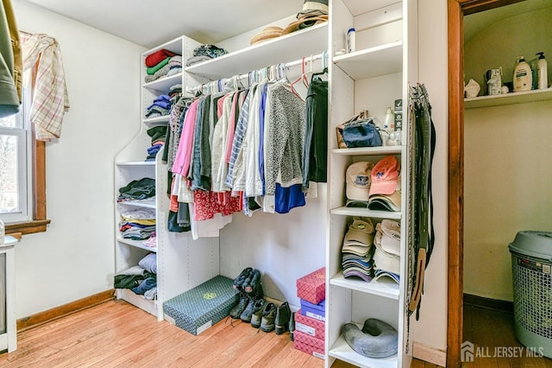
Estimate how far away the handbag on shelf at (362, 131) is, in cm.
139.8
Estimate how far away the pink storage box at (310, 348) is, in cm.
176.6
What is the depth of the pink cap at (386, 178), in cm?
145.8
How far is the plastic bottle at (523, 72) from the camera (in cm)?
198.4
